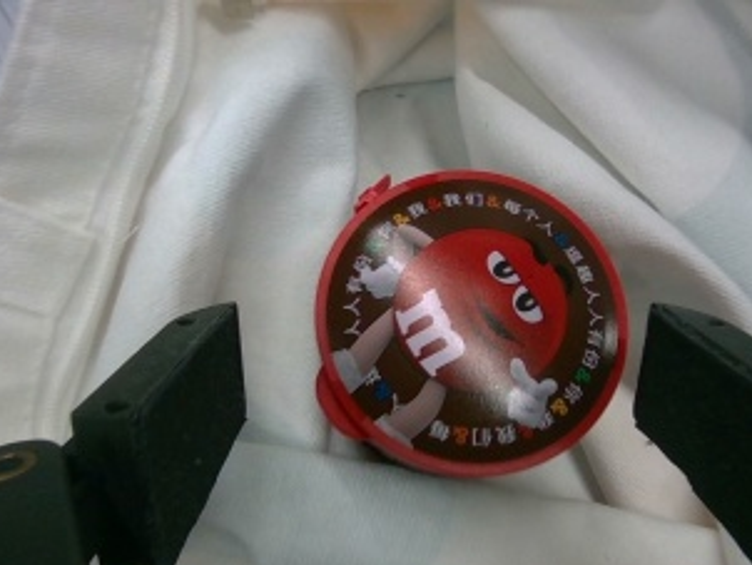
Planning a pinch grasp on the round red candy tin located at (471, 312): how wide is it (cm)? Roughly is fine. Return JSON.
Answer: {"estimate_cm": 6}
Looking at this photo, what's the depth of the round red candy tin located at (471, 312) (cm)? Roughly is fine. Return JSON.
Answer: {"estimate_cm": 11}
